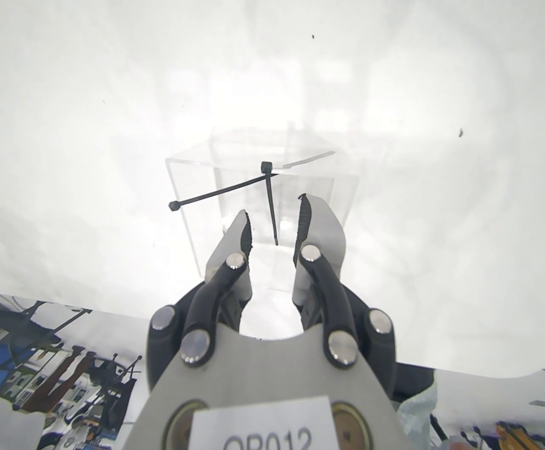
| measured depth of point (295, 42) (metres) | 0.093 |
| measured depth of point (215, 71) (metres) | 0.105 |
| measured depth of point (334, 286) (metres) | 0.068 |
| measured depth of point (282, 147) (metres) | 0.123 |
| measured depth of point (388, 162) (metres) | 0.118 |
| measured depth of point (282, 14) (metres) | 0.088 |
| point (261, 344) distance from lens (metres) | 0.061 |
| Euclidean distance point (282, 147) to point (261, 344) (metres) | 0.105 |
